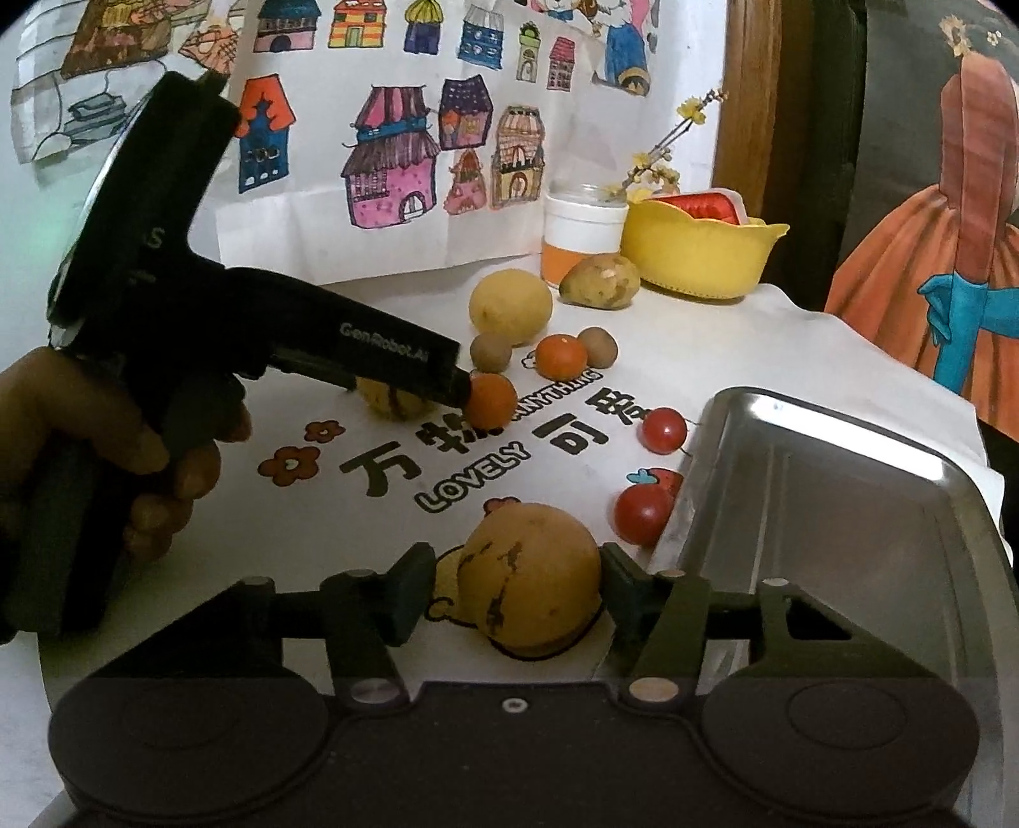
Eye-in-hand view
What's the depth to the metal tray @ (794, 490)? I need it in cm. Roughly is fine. roughly 22 cm
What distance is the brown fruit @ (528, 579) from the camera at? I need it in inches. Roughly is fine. roughly 5 in
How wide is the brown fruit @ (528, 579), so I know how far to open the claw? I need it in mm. roughly 41 mm
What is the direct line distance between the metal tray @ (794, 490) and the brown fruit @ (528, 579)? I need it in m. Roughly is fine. roughly 0.18 m
